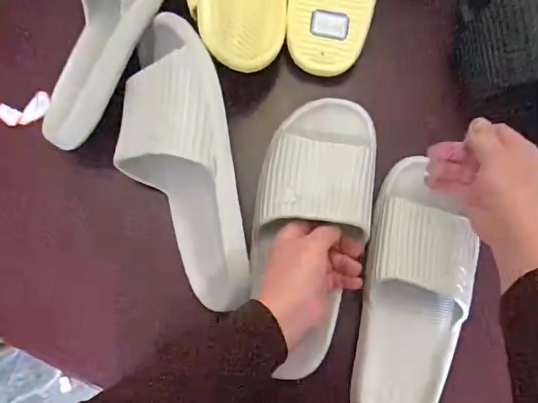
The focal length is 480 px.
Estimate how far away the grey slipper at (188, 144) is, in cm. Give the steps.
Edges: (160, 12), (205, 307)
Actual span across the view ~ 27.4 cm
Span in the image = sqrt((205 - 160)**2 + (307 - 12)**2) = 298 px
Depth = focal length * actual span / span in the image = 480 * 27.4 / 298 = 44.1 cm
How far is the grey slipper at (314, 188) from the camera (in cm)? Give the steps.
Edges: (323, 98), (296, 379)
Actual span across the view ~ 27.5 cm
Span in the image = sqrt((323 - 296)**2 + (379 - 98)**2) = 282 px
Depth = focal length * actual span / span in the image = 480 * 27.5 / 282 = 46.8 cm
